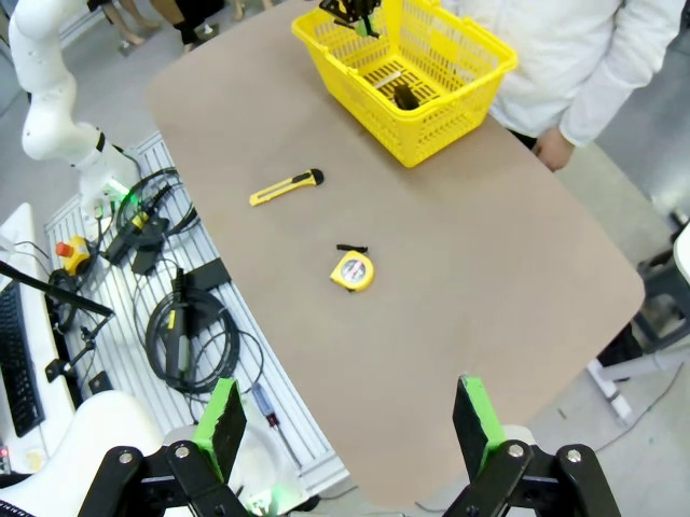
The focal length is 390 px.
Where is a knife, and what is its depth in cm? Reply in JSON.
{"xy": [286, 189], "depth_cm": 70.7}
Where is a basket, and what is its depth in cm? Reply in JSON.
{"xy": [404, 65], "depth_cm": 78.2}
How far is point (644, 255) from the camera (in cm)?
148.7
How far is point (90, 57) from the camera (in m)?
2.717
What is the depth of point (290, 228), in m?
0.685
